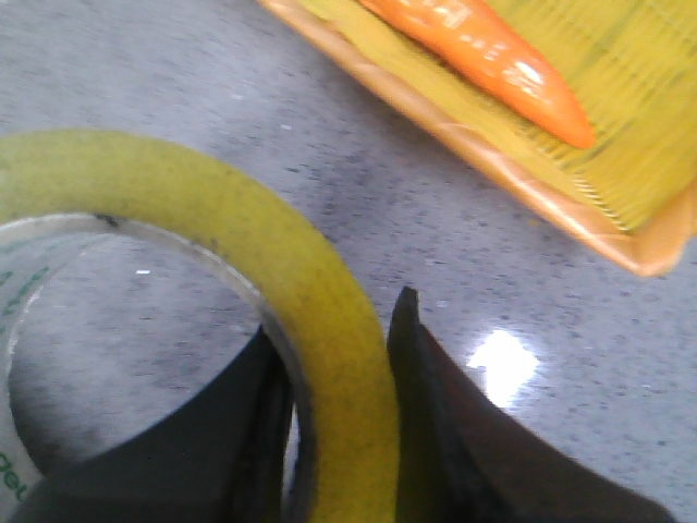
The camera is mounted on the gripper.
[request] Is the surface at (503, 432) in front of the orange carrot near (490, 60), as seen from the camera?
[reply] yes
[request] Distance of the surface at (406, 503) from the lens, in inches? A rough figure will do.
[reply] 4 in
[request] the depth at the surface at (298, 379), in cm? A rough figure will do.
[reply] 10 cm
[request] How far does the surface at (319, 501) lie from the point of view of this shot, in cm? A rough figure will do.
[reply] 10 cm
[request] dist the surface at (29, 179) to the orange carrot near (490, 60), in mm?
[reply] 197 mm
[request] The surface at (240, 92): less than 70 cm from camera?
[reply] yes
